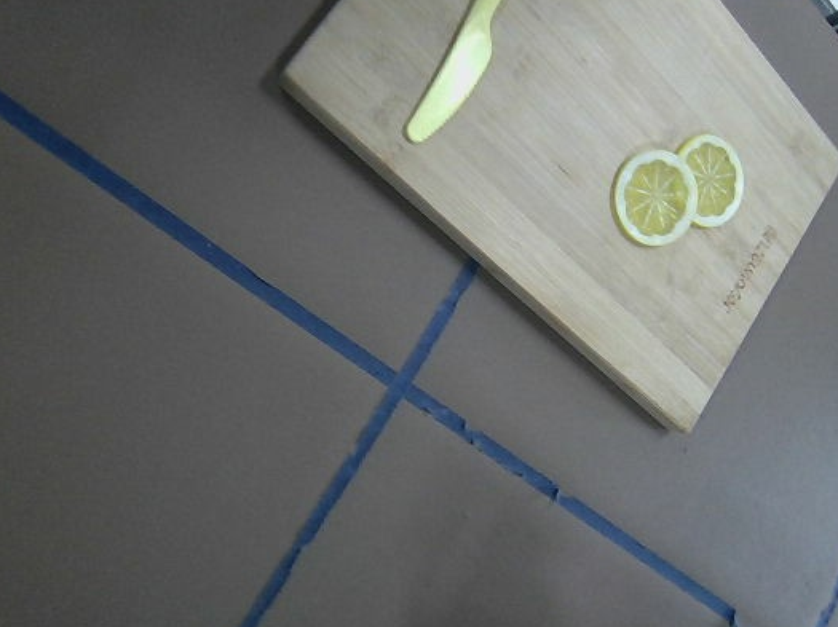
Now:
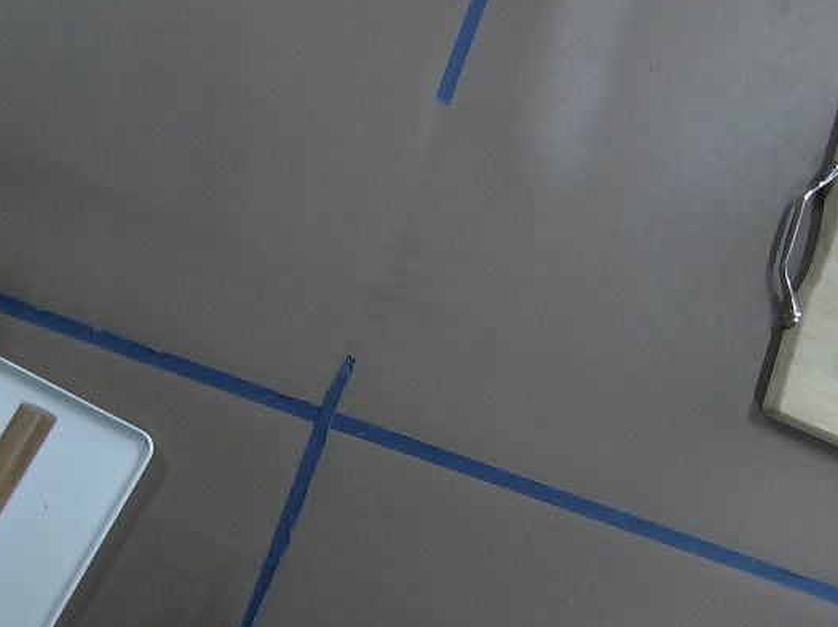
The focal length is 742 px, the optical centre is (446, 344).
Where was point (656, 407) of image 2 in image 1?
[133, 22]
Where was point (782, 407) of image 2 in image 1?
[293, 73]
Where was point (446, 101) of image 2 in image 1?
out of view
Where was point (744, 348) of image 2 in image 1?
[278, 2]
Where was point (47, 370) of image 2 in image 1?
out of view
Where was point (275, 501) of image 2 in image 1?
out of view
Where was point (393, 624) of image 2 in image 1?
out of view
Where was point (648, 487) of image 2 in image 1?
[89, 112]
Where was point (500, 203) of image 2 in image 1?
out of view
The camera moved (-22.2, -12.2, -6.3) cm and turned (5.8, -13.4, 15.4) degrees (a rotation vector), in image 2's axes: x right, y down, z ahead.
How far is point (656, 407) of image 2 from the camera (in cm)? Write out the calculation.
In image 1: (133, 22)
Lens distortion: small
Without the rotation = (133, 22) rotated by (-5.8, 13.4, -15.4) degrees = (271, 189)
Shift in x = 271 − 656 = -385 px
Pixels from centre = 271 − 446 = -175 px
Depth = (focal length × move right − pixels from centre × move ahead) / shift = (742 × (-22.2) − (-175) × (-6.3)) / (-385) = (-16472.4 − 1102.5) / (-385) = -17574.9 / (-385) = 45.6 cm
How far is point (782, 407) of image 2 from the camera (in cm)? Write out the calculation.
In image 1: (293, 73)
Lens distortion: small
Without the rotation = (293, 73) rotated by (-5.8, 13.4, -15.4) degrees = (416, 186)
Shift in x = 416 − 782 = -366 px
Pixels from centre = 416 − 446 = -30 px
Depth = (focal length × move right − pixels from centre × move ahead) / shift = (742 × (-22.2) − (-30) × (-6.3)) / (-366) = (-16472.4 − 189) / (-366) = -16661.4 / (-366) = 45.5 cm
